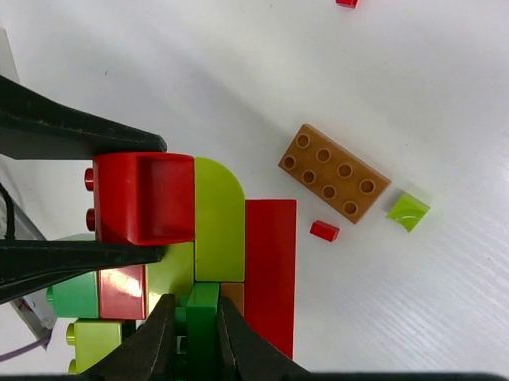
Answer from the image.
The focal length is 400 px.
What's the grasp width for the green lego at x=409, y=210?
16 mm
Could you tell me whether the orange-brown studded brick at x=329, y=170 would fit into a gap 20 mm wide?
No
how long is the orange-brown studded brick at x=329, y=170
63 mm
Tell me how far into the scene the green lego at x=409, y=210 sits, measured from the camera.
220 mm
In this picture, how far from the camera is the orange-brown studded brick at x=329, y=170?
241 mm
